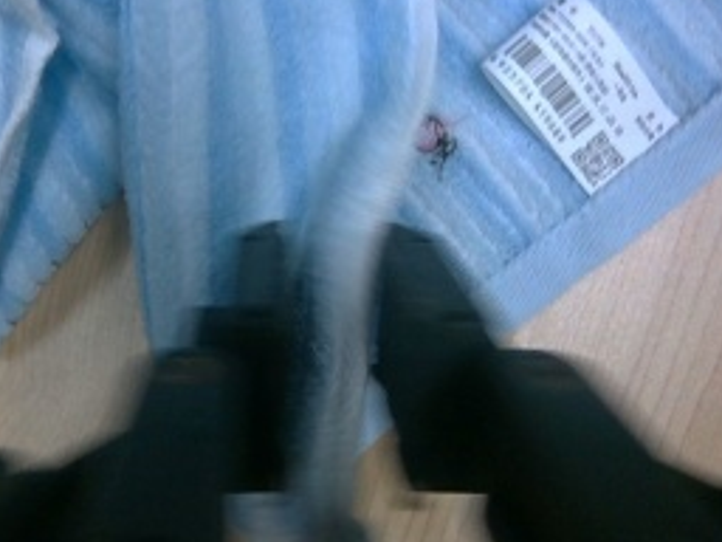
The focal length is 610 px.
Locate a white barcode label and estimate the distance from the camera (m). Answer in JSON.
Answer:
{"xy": [579, 91], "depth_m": 0.155}

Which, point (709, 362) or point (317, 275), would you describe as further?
point (709, 362)

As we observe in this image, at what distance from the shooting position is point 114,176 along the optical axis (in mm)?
154

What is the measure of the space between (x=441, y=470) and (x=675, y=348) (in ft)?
0.33

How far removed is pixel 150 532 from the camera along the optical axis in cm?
5.1

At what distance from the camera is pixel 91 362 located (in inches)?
6.37

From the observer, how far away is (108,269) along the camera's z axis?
0.16 meters

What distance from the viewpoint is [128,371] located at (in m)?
0.16

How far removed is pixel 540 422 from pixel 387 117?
7.8 cm

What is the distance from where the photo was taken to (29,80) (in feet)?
0.44

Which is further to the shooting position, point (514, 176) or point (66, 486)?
point (514, 176)

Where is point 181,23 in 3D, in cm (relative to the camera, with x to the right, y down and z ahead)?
(-3.8, -5.2, 12.4)

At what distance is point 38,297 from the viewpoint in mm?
161

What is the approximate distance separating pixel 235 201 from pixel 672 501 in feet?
0.31

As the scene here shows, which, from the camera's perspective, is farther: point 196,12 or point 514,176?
point 514,176

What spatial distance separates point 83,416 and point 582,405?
0.459 ft

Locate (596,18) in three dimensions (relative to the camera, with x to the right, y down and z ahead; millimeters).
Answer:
(56, -61, 154)

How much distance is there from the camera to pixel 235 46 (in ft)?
0.42
